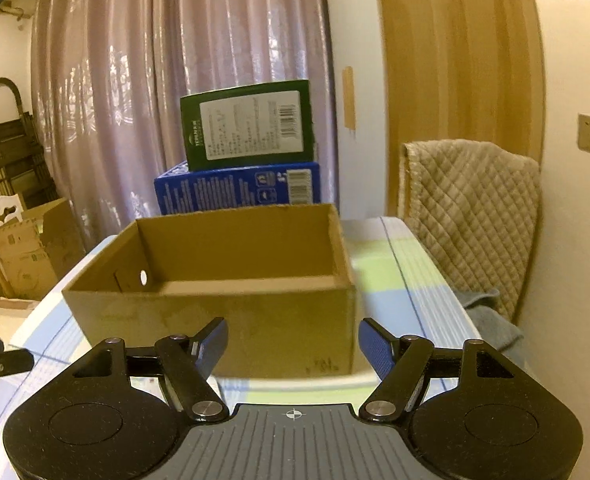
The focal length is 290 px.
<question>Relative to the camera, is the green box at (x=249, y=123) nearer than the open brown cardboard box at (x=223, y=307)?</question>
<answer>Nope</answer>
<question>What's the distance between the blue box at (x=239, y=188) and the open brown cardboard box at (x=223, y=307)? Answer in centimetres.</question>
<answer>24.7</answer>
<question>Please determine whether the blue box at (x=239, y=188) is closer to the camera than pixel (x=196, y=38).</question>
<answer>Yep</answer>
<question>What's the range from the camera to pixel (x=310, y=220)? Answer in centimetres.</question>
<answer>44.9</answer>
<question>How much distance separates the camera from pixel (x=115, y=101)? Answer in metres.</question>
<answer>1.279</answer>
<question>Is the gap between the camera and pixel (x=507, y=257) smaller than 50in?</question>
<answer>Yep</answer>
